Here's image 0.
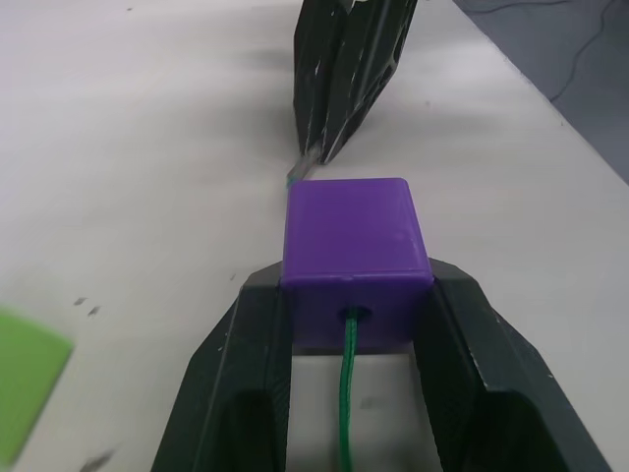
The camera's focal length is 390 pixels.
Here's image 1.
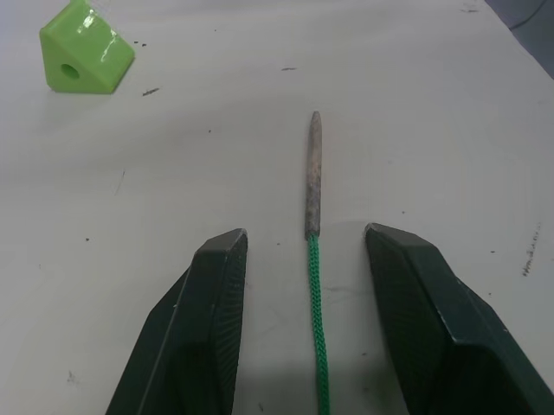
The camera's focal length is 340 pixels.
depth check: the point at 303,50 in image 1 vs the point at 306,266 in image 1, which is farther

The point at 303,50 in image 1

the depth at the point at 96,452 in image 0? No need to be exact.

3 inches

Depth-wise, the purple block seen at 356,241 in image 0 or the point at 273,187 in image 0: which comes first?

The purple block seen at 356,241 in image 0

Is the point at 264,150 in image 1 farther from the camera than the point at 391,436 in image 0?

Yes

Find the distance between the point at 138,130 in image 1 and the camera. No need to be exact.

5 inches

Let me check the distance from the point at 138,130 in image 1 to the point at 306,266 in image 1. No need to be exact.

3 inches

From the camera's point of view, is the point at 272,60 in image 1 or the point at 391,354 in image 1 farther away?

The point at 272,60 in image 1

